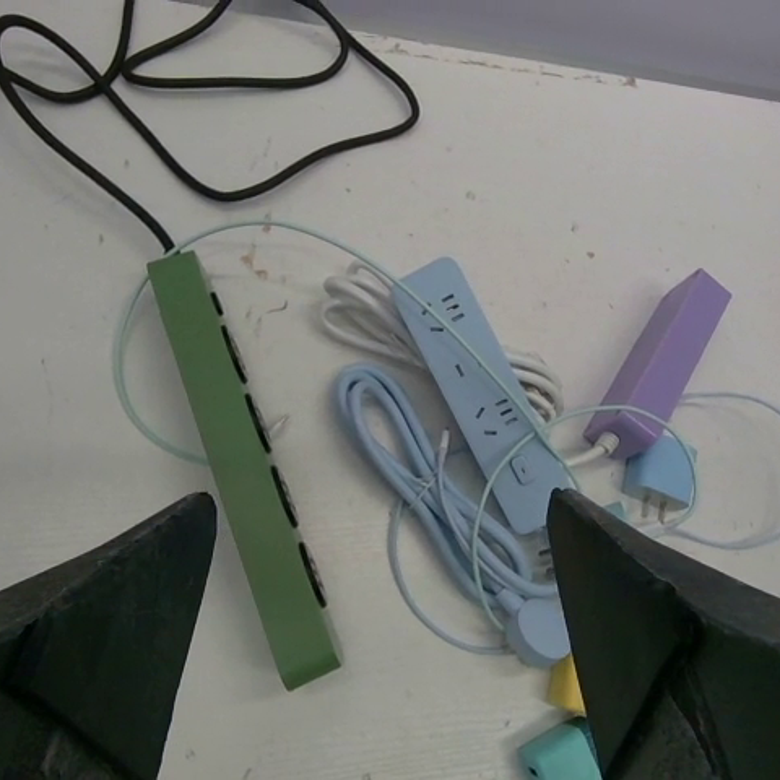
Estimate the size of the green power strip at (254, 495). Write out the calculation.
Physical size ≈ 24.3 cm
Edge pixels: (174, 256), (316, 676)
Size in pixels = √((316 − 174)² + (676 − 256)²) = 443 px
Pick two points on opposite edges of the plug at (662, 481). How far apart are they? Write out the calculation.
Physical size ≈ 4.6 cm
Edge pixels: (641, 453), (682, 508)
Size in pixels = √((682 − 641)² + (508 − 453)²) = 69 px
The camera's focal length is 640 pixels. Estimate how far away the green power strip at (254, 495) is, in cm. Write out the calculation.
Distance = focal length × physical size / size in pixels = 640 × 24.3 / 443 = 35.1 cm
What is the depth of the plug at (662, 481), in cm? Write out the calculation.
Distance = focal length × physical size / size in pixels = 640 × 4.6 / 69 = 42.7 cm
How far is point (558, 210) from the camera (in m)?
0.52
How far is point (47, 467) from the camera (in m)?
0.35
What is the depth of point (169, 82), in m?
0.45
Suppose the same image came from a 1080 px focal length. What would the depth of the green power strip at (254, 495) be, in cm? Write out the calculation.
Distance = focal length × physical size / size in pixels = 1080 × 24.3 / 443 = 59.2 cm
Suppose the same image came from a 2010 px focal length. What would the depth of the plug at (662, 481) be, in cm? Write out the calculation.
Distance = focal length × physical size / size in pixels = 2010 × 4.6 / 69 = 134.0 cm
